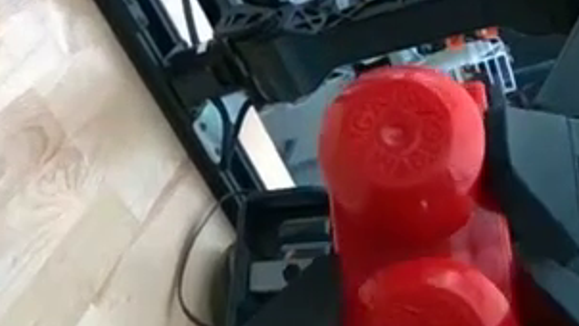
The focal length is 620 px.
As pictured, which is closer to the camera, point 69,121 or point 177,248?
point 69,121

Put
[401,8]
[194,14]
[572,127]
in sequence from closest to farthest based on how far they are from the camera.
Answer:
[572,127] → [401,8] → [194,14]

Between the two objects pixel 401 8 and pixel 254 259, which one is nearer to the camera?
pixel 254 259

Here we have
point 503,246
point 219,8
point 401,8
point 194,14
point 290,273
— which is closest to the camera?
point 503,246

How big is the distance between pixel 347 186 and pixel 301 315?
0.021 metres

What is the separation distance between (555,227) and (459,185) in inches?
1.12

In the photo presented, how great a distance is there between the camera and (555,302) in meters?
0.079

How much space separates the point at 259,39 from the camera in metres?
0.554

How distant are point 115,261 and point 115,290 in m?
0.023

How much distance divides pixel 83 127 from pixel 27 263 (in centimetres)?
12.9

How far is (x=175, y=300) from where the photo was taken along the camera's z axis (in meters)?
0.555

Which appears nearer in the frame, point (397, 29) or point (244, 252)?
point (244, 252)

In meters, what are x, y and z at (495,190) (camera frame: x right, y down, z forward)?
(0.034, 0.005, 0.098)

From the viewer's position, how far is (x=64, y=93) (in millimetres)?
507

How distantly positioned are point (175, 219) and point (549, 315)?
0.530 m

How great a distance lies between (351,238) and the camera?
0.096 m

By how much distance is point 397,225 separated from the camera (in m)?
0.091

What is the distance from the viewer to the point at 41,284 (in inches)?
16.99

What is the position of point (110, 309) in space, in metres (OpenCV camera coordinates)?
(-0.131, 0.110, 0.481)

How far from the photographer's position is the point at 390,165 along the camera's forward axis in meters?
0.088

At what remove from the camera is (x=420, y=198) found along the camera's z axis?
3.45 inches

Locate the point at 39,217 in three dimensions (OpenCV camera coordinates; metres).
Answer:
(-0.168, 0.038, 0.447)

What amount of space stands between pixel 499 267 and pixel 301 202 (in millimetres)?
115
